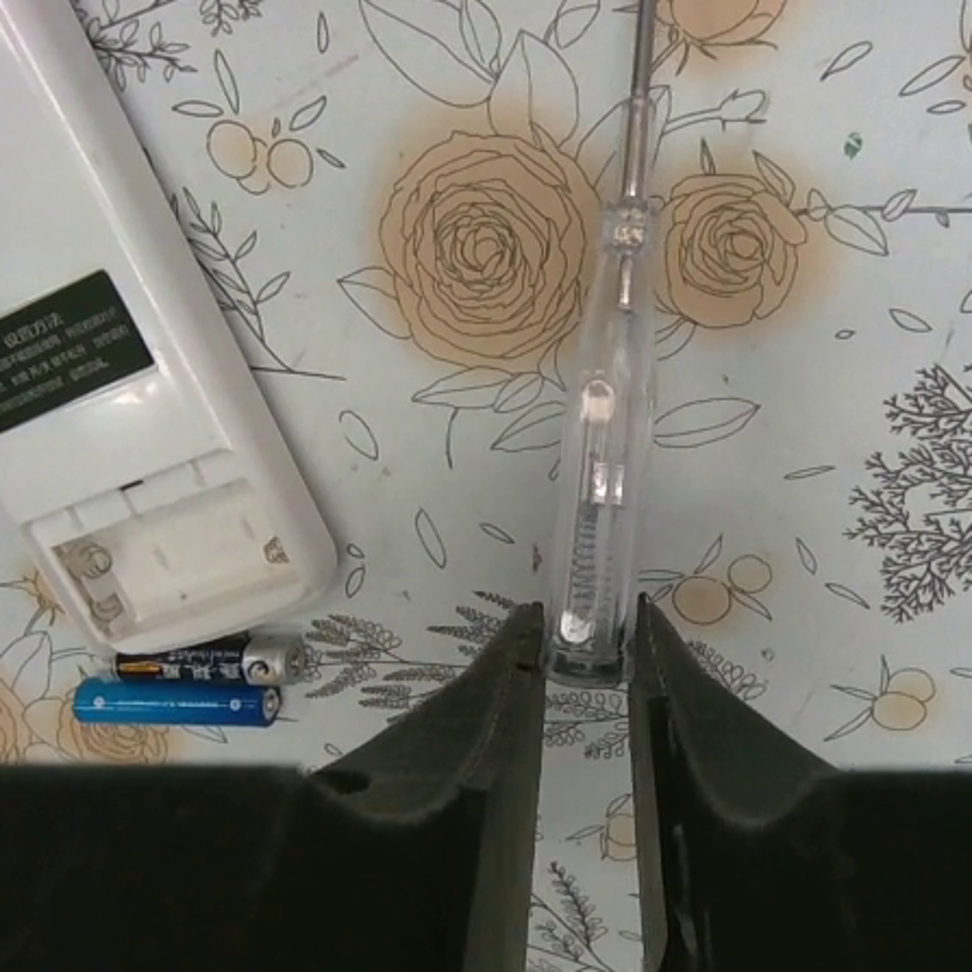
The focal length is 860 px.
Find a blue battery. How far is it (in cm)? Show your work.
Location: (105, 701)
Endpoints: (75, 700), (279, 706)
Size in pixels = √((279 − 75)² + (706 − 700)²) = 204 px
Physical size ≈ 4.4 cm
Depth = focal length × physical size / size in pixels = 860 × 4.4 / 204 = 18.5 cm
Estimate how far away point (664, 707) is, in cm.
9.6
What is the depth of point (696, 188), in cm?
14.4
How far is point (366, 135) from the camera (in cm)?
14.6
